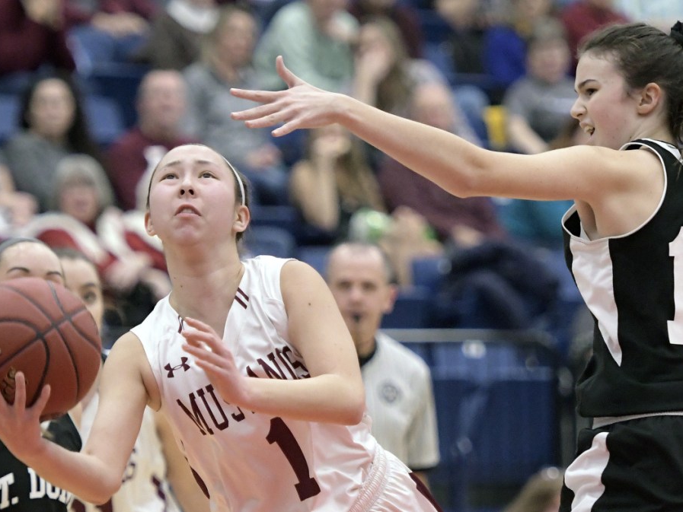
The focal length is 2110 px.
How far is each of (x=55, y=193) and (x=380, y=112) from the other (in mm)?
8755

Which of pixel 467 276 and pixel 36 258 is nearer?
pixel 36 258

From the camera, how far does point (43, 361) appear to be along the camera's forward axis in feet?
18.3

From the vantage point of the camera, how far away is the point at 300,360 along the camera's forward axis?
6405mm

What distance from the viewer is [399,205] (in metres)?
17.2

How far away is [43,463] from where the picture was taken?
5.36m

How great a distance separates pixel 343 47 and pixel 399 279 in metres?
4.29

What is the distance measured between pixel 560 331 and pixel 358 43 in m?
5.05

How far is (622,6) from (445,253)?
26.5 ft

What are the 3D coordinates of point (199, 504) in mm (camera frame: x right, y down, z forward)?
(-559, 984, 8349)

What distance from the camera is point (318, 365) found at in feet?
19.8

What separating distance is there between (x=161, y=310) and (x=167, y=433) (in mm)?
2322

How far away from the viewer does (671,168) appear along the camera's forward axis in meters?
6.01

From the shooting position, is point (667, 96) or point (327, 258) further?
point (327, 258)

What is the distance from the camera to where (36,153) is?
1513 centimetres

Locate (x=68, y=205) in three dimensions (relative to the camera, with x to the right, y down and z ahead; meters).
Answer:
(-1.83, -0.34, 14.13)

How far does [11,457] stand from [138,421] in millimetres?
1059

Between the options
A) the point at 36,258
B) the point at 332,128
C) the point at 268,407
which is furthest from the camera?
the point at 332,128

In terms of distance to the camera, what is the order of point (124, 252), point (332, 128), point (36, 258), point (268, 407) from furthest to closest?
1. point (332, 128)
2. point (124, 252)
3. point (36, 258)
4. point (268, 407)

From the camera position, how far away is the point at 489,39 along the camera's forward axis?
22.2 metres

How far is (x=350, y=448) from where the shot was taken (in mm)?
6529

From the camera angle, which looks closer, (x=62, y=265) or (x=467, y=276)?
(x=62, y=265)

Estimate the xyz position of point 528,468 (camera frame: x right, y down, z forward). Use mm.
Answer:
(1272, 1442, 14363)
